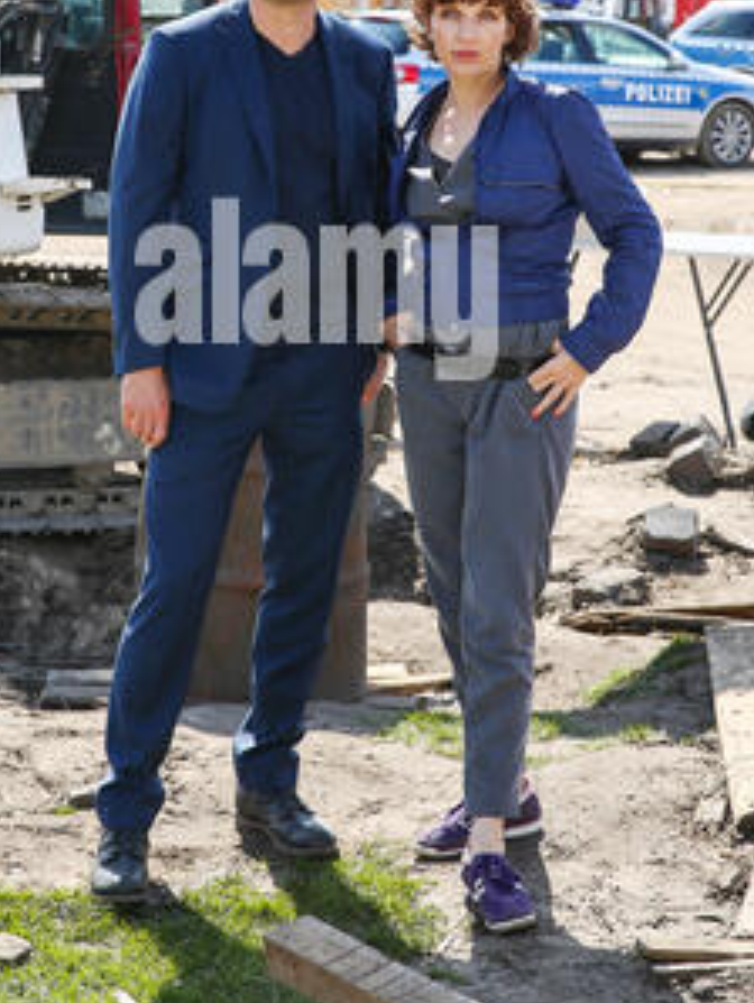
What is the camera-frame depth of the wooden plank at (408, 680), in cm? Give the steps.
Opposite edges: (366, 681), (452, 681)
Real size across the view ~ 25.9 cm
Size in pixels = 452 - 366 = 86 px
Focal length ~ 2110 px
Distance from the camera = focal length * real size / size in pixels = 2110 * 25.9 / 86 = 635.5 cm
